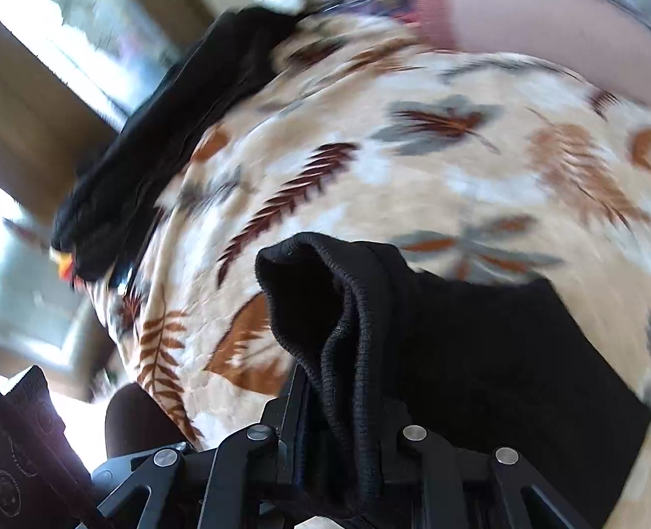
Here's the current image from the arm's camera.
Q1. distance from camera to pixel <89, 330>?
(A) 0.893 m (B) 0.196 m (C) 0.538 m (D) 0.325 m
A1. A

Q2. For this image, determine the depth of pixel <525, 437>.
(A) 0.148 m (B) 0.080 m
A2. A

Q3. Need the closer of pixel <533, 208> and pixel <166, 192> to the camera.
(A) pixel <533, 208> (B) pixel <166, 192>
A3. A

